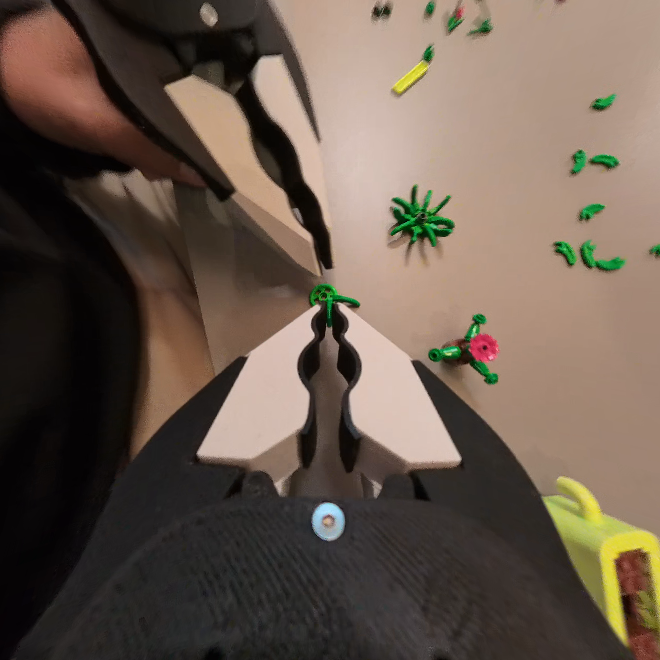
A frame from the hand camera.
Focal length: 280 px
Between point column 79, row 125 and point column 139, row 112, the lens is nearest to point column 139, row 112.
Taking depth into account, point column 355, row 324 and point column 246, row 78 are 0.13m apart.
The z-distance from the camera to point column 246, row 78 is 0.13m.
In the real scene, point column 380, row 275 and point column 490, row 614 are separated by 0.17m, point to point.
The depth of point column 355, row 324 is 0.11m.
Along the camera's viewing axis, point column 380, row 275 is 0.19m out.
